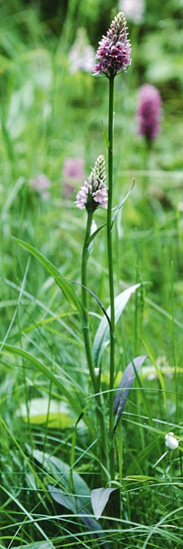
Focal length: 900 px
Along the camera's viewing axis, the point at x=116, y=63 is 26.5 in out.
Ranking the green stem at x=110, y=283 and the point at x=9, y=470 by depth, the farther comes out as the point at x=9, y=470.
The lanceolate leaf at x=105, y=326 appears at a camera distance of 30.4 in.
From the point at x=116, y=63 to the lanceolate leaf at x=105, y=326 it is 8.9 in.
